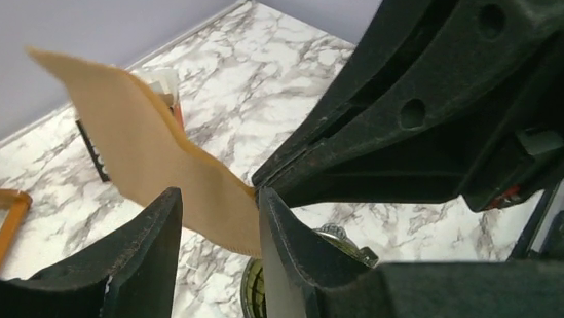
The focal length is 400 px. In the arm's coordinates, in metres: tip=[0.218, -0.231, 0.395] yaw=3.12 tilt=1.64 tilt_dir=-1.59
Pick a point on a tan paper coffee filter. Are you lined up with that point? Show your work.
Tan paper coffee filter: pixel (147, 151)
Going straight down, the gripper lands: below the picture
Gap right in the picture ~ -0.036 m
Gap up in the picture ~ 0.036 m
Picture right, in the arm's axes = (cos(yaw), sin(yaw)) = (cos(3.12), sin(3.12)) = (-1.000, 0.022)
Picture up, in the arm's axes = (-sin(yaw), cos(yaw)) = (-0.022, -1.000)
Move = gap right * picture right + gap up * picture up = -0.036 * (-1.000, 0.022) + 0.036 * (-0.022, -1.000) = (0.035, -0.037) m
Target = tip + move = (0.218, -0.231) + (0.035, -0.037) = (0.253, -0.268) m
Distance to move = sqrt(0.035**2 + (-0.037)**2) = 0.051 m
Lined up (within 0.02 m)? 0.051 >= 0.02, so no
